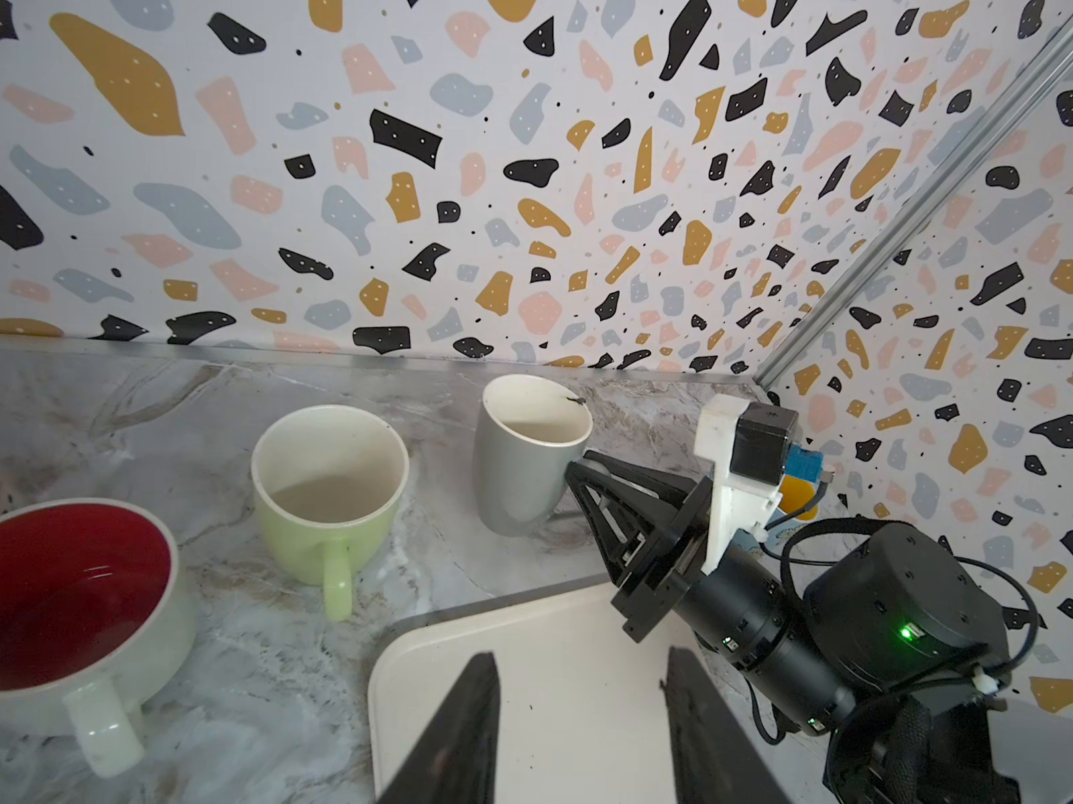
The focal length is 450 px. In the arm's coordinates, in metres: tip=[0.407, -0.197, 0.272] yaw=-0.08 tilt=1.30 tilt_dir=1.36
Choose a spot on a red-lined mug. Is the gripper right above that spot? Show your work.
Red-lined mug: at (56, 591)
Where the gripper would land: below the picture
Offset right in the picture ≈ -0.204 m
Offset up in the picture ≈ 0.081 m
Picture right, in the arm's axes = (cos(yaw), sin(yaw)) = (cos(-0.08), sin(-0.08)) = (0.997, -0.080)
Picture up, in the arm's axes = (-sin(yaw), cos(yaw)) = (0.080, 0.997)
Move = offset right × picture right + offset up × picture up = -0.204 × (0.997, -0.080) + 0.081 × (0.080, 0.997) = (-0.197, 0.097) m
Target = tip + move = (0.407, -0.197) + (-0.197, 0.097) = (0.210, -0.100) m
Distance to move = √((-0.197)² + 0.097²) = 0.220 m
Lined up (within 0.02 m)? 0.220 ≥ 0.02, so no
